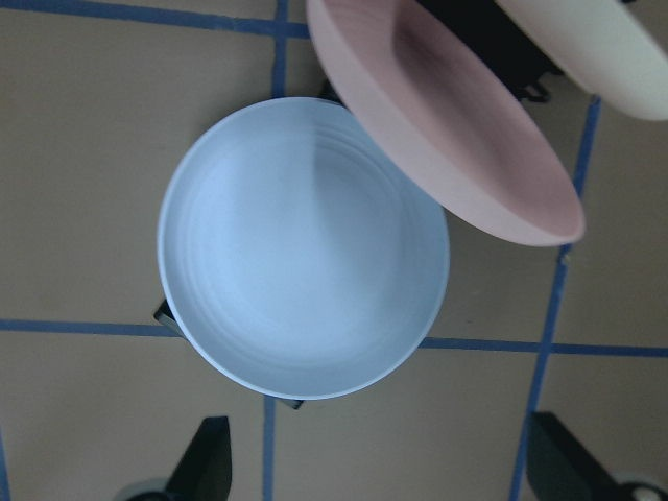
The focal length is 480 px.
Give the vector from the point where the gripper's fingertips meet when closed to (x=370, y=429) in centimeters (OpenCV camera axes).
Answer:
(1.8, 10.5, 28.4)

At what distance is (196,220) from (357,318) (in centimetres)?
14.2

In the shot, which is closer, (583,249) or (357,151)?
(357,151)

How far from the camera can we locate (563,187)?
304mm

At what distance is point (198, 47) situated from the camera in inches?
13.32

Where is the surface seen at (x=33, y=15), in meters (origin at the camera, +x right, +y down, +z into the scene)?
(-0.204, -0.160, 0.324)

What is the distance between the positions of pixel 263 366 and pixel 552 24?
27.8 cm

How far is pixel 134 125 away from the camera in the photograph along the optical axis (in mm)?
350

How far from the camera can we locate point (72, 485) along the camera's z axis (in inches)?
17.12

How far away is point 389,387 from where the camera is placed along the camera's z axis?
0.433 m

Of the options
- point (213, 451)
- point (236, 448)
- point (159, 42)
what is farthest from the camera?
point (236, 448)

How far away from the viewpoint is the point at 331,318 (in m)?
0.376

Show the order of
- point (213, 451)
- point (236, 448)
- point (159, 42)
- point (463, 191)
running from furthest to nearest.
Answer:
1. point (236, 448)
2. point (159, 42)
3. point (463, 191)
4. point (213, 451)

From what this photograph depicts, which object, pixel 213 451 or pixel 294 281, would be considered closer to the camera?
pixel 213 451

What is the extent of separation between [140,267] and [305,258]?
0.427 ft

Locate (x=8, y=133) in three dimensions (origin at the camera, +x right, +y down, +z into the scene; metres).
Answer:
(-0.234, -0.085, 0.344)

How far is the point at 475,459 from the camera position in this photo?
0.463m

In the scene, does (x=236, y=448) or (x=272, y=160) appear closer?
(x=272, y=160)

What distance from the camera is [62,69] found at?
335mm

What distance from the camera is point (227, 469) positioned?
0.143 m

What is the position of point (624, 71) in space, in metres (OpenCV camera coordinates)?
(0.122, -0.077, 0.205)

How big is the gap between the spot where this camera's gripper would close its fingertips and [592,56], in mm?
175

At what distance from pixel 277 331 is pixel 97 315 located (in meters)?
0.147

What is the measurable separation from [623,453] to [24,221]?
0.573m

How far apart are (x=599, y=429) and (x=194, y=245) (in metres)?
0.412

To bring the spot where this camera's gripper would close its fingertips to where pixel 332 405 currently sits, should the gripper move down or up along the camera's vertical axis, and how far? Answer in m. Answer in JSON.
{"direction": "down", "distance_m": 0.080}

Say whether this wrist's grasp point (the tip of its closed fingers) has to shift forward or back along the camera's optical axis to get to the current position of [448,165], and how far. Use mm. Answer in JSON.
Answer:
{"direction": "forward", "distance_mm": 42}
